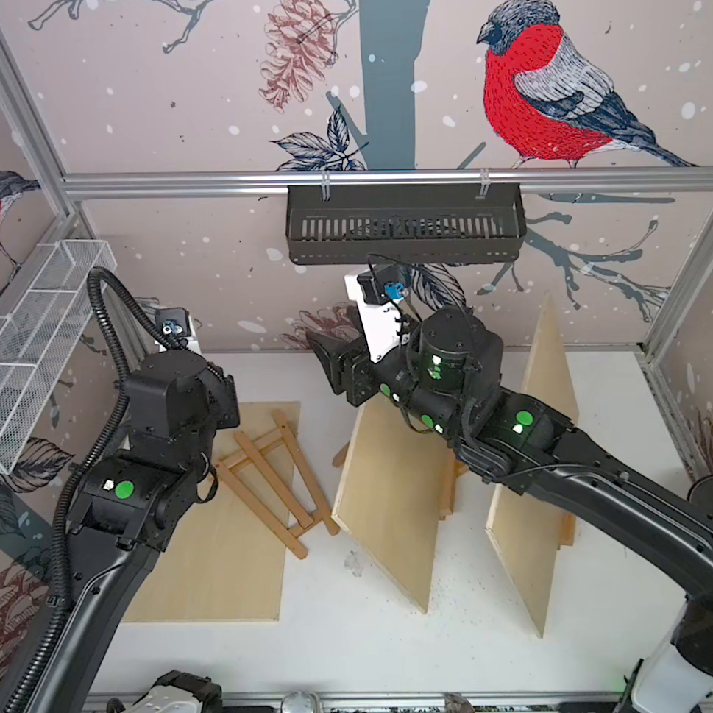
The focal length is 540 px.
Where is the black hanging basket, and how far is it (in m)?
(322, 228), 0.949 m
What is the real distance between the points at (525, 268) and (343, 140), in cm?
45.5
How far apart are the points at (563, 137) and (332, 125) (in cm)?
39.4
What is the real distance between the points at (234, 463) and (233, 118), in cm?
59.8
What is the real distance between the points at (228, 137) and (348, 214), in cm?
23.7
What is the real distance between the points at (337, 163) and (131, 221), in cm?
41.7
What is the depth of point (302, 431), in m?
1.079
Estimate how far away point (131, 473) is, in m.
0.459
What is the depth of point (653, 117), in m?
0.888
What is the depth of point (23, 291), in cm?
82.2
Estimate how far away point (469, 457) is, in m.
0.486
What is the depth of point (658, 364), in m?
1.262
